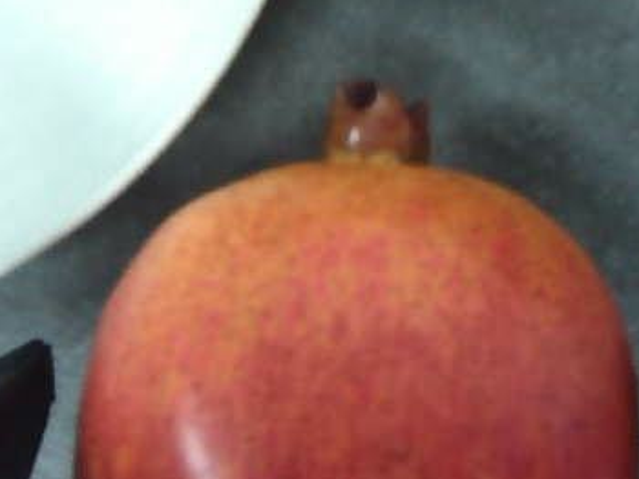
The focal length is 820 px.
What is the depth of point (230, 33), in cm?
13.3
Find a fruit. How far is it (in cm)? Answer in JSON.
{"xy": [362, 384], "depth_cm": 8.4}
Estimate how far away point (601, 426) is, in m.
0.090
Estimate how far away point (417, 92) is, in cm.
15.5
